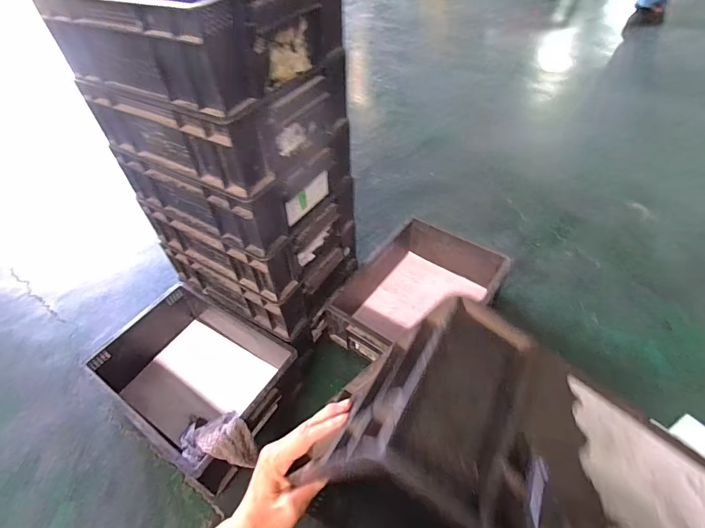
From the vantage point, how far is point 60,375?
81.7 cm

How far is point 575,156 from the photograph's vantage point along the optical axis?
4.537 ft

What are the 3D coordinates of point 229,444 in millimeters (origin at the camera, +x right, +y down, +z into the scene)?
(-186, 268, 583)

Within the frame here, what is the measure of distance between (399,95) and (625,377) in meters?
1.48

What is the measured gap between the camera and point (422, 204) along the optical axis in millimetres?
1197

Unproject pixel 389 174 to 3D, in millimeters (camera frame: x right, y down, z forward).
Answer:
(123, -312, 1319)

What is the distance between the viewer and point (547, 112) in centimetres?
164.9

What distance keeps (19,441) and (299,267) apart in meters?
0.65

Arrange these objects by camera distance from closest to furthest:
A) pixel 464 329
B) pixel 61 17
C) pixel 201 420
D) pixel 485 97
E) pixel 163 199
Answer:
1. pixel 464 329
2. pixel 61 17
3. pixel 163 199
4. pixel 201 420
5. pixel 485 97

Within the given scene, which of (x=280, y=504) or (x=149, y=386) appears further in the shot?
(x=149, y=386)

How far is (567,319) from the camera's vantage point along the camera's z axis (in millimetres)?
878

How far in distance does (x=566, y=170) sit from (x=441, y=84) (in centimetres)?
88.9

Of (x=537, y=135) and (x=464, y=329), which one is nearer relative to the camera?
(x=464, y=329)

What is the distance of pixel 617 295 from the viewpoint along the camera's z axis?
0.89m

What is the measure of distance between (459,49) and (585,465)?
2670 mm

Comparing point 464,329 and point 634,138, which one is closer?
point 464,329

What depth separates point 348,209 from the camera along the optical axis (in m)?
0.74

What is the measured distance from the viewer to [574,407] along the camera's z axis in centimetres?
22.9

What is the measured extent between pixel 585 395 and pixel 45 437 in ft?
3.00

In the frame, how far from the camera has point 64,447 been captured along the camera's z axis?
71.5 cm

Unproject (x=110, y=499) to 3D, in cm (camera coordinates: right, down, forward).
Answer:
(-41.1, 39.8, 65.5)

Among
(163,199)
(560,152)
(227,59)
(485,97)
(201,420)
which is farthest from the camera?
(485,97)

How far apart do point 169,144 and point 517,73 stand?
204.6 cm
